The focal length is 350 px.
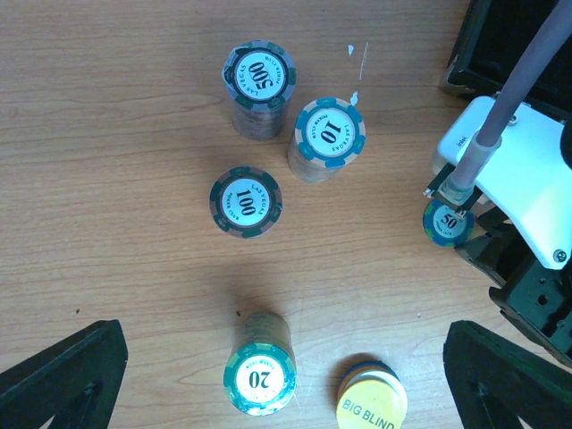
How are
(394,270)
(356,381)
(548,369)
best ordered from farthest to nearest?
(394,270) → (356,381) → (548,369)

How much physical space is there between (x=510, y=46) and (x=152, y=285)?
312 mm

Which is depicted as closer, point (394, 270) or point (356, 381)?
point (356, 381)

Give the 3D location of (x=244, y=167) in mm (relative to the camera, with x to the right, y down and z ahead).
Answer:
(-21, -27, 191)

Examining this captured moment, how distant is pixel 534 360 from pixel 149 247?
0.235 m

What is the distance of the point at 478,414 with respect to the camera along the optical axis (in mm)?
80

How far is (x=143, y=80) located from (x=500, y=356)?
10.56 inches

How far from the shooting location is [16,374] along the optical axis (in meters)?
0.063

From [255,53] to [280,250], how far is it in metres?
0.134

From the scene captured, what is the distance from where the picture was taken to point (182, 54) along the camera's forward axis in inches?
10.14

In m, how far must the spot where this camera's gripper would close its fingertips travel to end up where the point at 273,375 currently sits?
0.108

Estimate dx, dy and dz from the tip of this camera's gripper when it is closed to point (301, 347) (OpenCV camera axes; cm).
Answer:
(1.3, 6.3, 16.4)

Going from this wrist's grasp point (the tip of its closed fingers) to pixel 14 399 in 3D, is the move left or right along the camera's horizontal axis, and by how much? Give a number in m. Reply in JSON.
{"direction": "left", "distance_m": 0.046}

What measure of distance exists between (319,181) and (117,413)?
223 mm

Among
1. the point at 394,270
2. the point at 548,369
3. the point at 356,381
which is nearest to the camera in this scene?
the point at 548,369

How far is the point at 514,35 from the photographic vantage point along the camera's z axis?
0.255m

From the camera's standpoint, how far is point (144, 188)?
0.253 meters

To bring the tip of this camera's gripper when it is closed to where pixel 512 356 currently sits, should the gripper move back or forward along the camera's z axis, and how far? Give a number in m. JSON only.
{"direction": "back", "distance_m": 0.025}

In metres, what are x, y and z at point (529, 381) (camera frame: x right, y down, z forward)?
(0.045, 0.030, 0.063)

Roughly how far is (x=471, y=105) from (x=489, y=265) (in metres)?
0.087

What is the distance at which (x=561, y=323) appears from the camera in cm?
16.6

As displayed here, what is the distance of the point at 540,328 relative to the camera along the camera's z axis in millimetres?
166

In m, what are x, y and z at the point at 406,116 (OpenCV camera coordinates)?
(0.095, -0.077, 0.268)

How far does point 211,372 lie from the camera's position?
254 millimetres

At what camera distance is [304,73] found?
264mm

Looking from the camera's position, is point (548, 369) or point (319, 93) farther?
point (319, 93)

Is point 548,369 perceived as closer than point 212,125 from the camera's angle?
Yes
